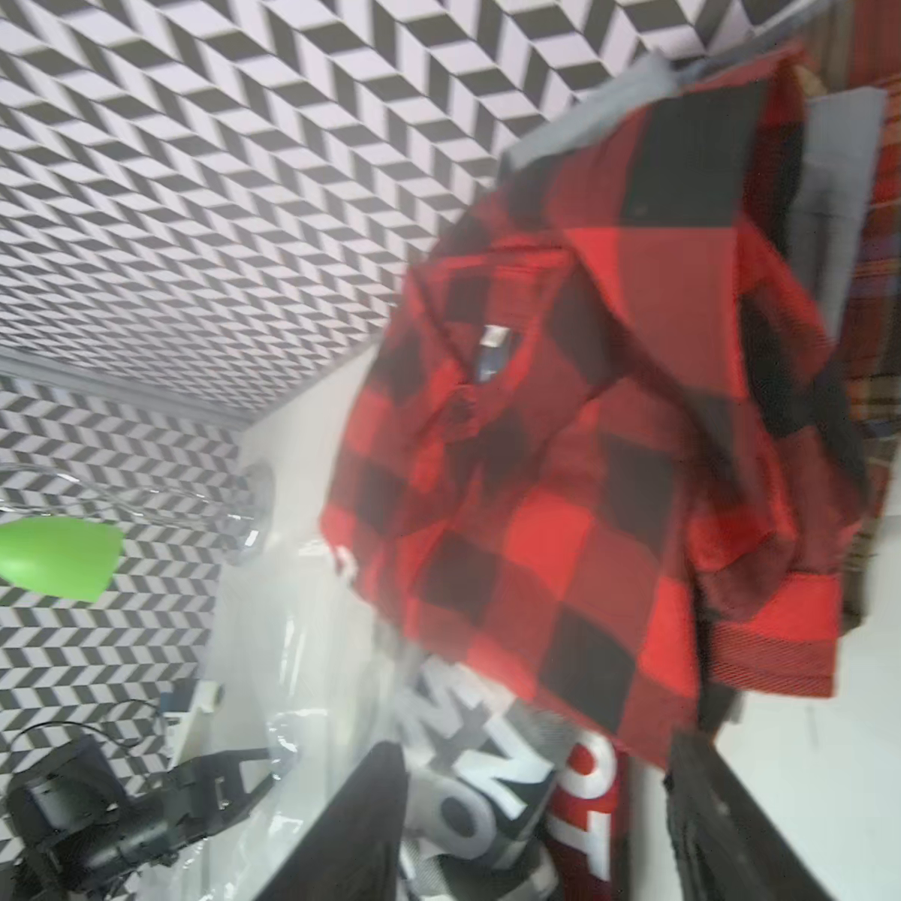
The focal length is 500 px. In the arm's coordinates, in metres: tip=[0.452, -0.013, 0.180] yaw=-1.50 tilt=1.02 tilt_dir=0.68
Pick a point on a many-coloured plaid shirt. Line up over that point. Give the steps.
Many-coloured plaid shirt: at (589, 495)
Spot straight below the gripper: (779, 689)
Offset right in the picture: about -0.027 m
Offset up in the picture: about 0.066 m
Picture right, in the arm's axes = (cos(yaw), sin(yaw)) = (cos(-1.50), sin(-1.50)) = (0.071, -0.997)
Picture up, in the arm's axes = (-sin(yaw), cos(yaw)) = (0.997, 0.071)
Move = offset right * picture right + offset up * picture up = -0.027 * (0.071, -0.997) + 0.066 * (0.997, 0.071) = (0.064, 0.032) m
Target = tip + move = (0.452, -0.013) + (0.064, 0.032) = (0.516, 0.019) m
Distance to move = sqrt(0.064^2 + 0.032^2) = 0.072 m
Lined up already (within 0.02 m)? 0.072 >= 0.02, so no
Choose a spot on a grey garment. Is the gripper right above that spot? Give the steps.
Grey garment: at (845, 117)
Spot straight below the gripper: (779, 689)
Offset right in the picture: about 0.069 m
Offset up in the picture: about 0.177 m
Picture right, in the arm's axes = (cos(yaw), sin(yaw)) = (cos(-1.50), sin(-1.50)) = (0.071, -0.997)
Picture up, in the arm's axes = (-sin(yaw), cos(yaw)) = (0.997, 0.071)
Move = offset right * picture right + offset up * picture up = 0.069 * (0.071, -0.997) + 0.177 * (0.997, 0.071) = (0.181, -0.056) m
Target = tip + move = (0.452, -0.013) + (0.181, -0.056) = (0.633, -0.069) m
Distance to move = sqrt(0.181^2 + (-0.056)^2) = 0.189 m
Lined up (within 0.02 m)? 0.189 >= 0.02, so no
